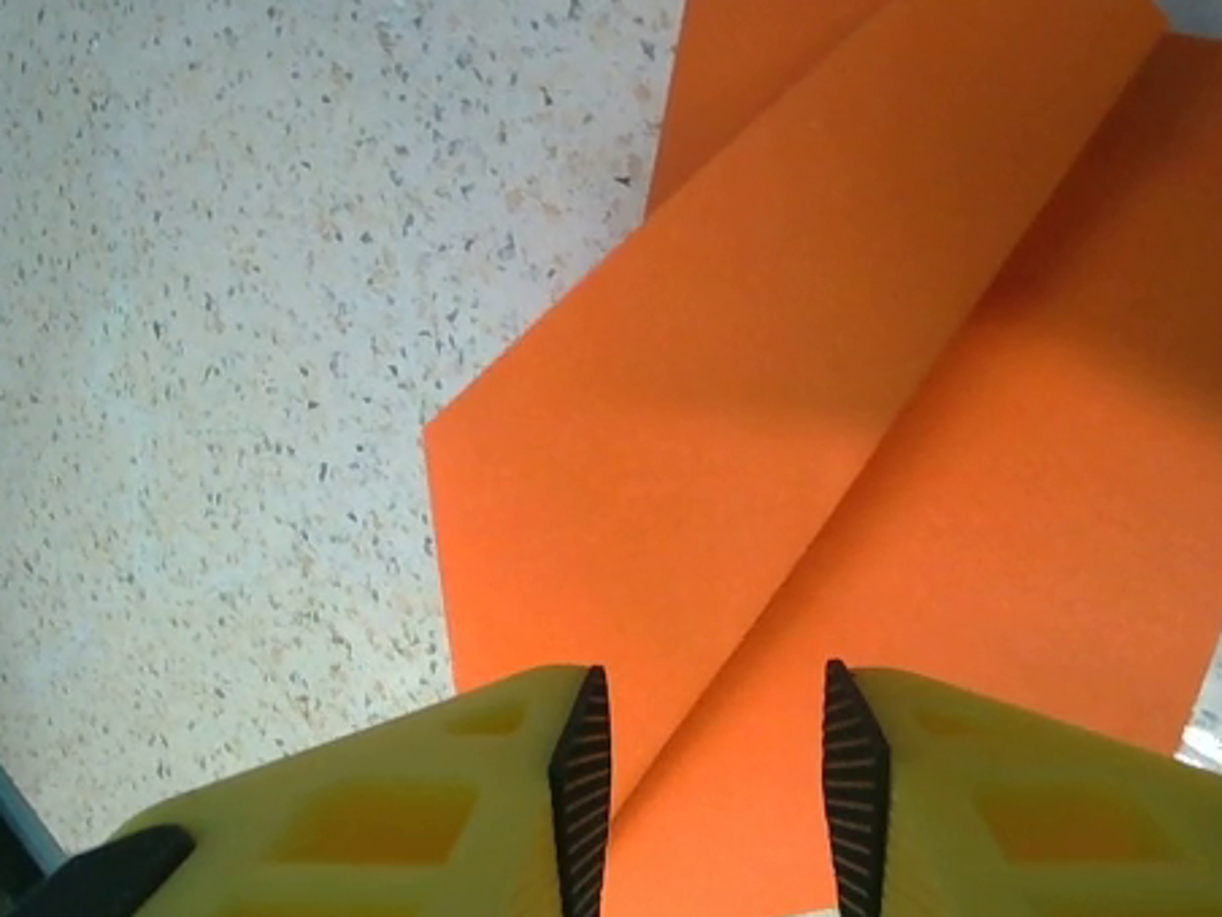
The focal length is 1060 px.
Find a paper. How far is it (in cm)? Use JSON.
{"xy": [771, 450], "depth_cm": 12.7}
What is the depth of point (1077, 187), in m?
0.126
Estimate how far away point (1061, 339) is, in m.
0.129
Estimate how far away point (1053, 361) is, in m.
0.130
